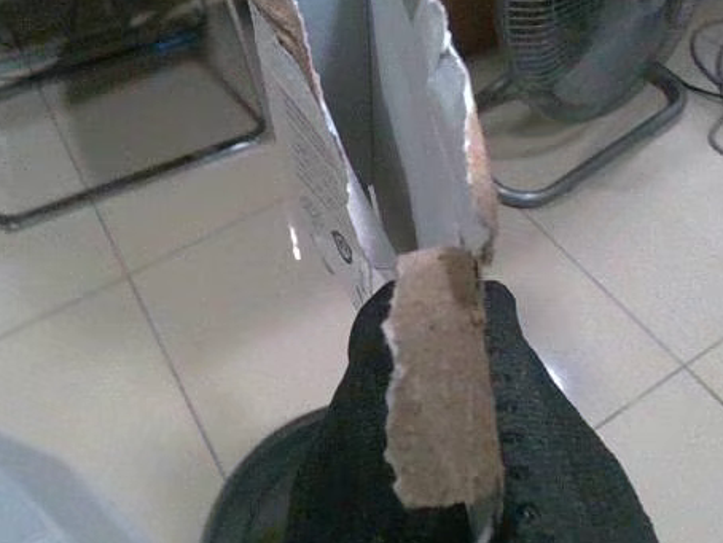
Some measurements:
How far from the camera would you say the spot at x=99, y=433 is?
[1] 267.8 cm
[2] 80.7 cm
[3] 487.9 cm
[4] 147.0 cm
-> 2
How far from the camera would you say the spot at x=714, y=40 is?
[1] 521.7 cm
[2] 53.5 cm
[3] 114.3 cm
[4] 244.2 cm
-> 3
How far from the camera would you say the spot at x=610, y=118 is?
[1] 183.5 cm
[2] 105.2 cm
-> 2
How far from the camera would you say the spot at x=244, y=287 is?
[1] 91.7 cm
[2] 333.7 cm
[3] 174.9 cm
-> 1
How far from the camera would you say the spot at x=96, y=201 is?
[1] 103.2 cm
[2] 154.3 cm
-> 1
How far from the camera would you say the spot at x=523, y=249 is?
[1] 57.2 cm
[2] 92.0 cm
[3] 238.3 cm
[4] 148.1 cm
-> 2
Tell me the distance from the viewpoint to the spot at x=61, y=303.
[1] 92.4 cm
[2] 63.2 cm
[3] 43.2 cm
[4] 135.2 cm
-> 1
